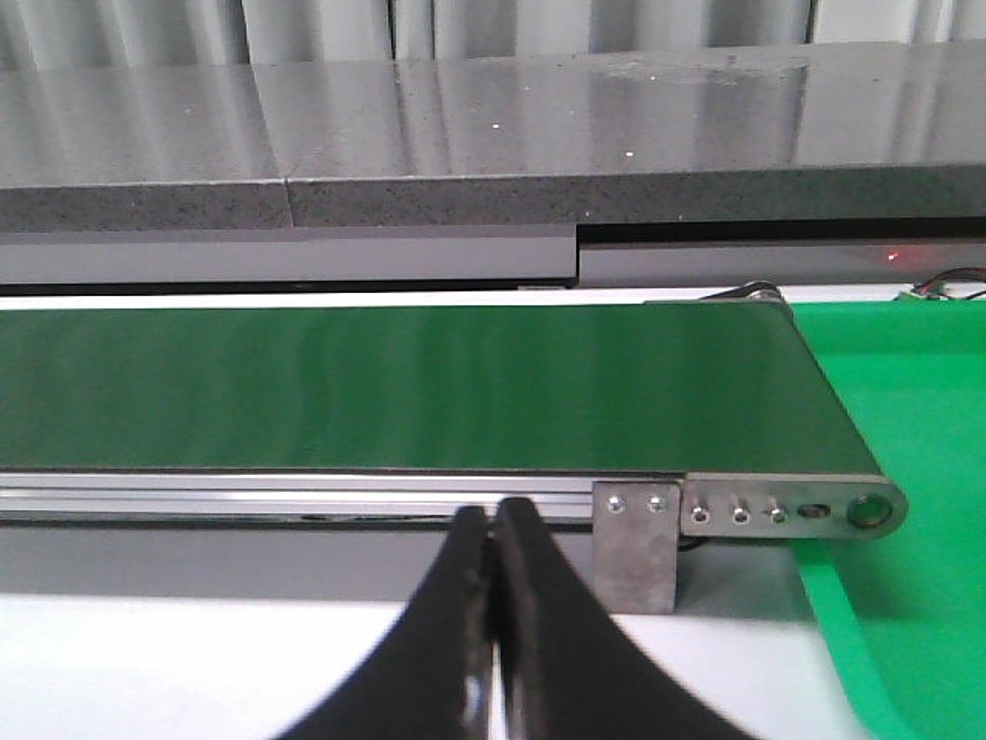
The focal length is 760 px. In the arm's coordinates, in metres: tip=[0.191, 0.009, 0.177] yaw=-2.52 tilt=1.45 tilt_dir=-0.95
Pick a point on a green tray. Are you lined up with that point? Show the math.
Green tray: at (898, 602)
Where the gripper would land if lowered straight down: below the picture
Error right in the picture ≈ 0.159 m
Error up in the picture ≈ 0.145 m
Picture right, in the arm's axes = (cos(yaw), sin(yaw)) = (cos(-2.52), sin(-2.52)) = (-0.813, -0.582)
Picture up, in the arm's axes = (-sin(yaw), cos(yaw)) = (0.582, -0.813)
Move = error right × picture right + error up × picture up = 0.159 × (-0.813, -0.582) + 0.145 × (0.582, -0.813) = (-0.045, -0.210) m
New position = tip + move = (0.191, 0.009) + (-0.045, -0.210) = (0.146, -0.201) m
Length of the move = √((-0.045)² + (-0.210)²) = 0.215 m
Lined up (within 0.02 m)? 0.215 ≥ 0.02, so no
